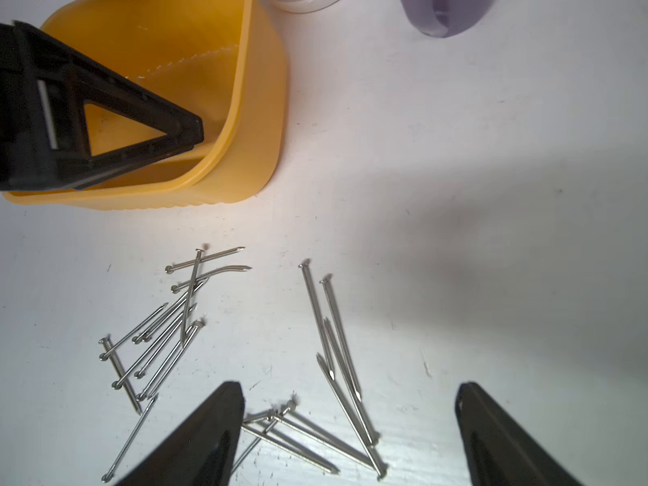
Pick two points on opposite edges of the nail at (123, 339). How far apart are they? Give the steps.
Real size ~ 7.4 cm
Opposite edges: (100, 359), (166, 306)
Size in pixels = sqrt((166 - 100)**2 + (359 - 306)**2) = 85 px
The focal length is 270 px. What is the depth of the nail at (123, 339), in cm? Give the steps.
Depth = focal length * real size / size in pixels = 270 * 7.4 / 85 = 23.5 cm
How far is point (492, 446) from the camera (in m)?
0.073
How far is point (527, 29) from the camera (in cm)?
17.9
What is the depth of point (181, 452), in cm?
6.4
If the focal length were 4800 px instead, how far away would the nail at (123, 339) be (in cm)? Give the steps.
Depth = focal length * real size / size in pixels = 4800 * 7.4 / 85 = 417.9 cm
